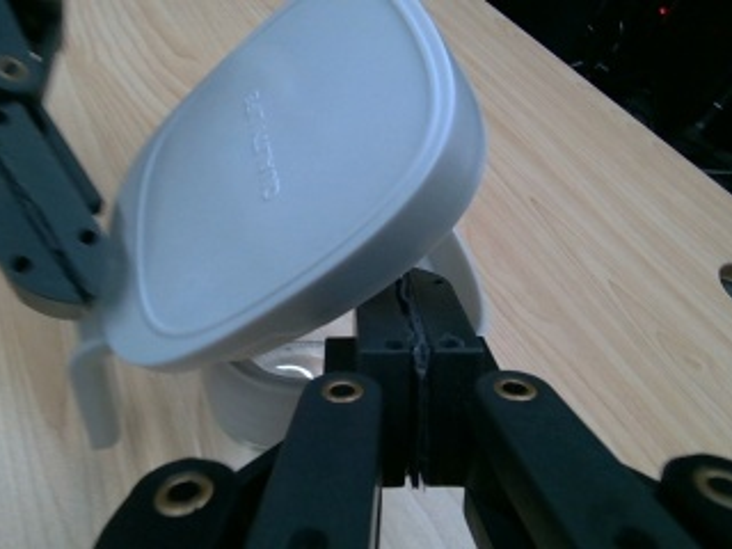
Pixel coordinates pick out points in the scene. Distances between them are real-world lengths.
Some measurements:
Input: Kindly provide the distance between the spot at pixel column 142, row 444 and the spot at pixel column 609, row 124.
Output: The vector from the spot at pixel column 142, row 444 to the spot at pixel column 609, row 124 has a length of 42.7 cm.
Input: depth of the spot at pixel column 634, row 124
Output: Seen from the camera, the spot at pixel column 634, row 124 lies at a depth of 43.9 cm.
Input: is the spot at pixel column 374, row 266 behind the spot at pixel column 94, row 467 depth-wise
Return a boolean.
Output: false
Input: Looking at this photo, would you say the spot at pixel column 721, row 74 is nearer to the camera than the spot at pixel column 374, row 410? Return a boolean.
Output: false
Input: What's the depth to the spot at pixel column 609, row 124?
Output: The camera is separated from the spot at pixel column 609, row 124 by 42.9 cm.
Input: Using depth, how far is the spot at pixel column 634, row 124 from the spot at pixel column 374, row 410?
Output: Going straight from the spot at pixel column 634, row 124 to the spot at pixel column 374, row 410 covers 46.3 cm.
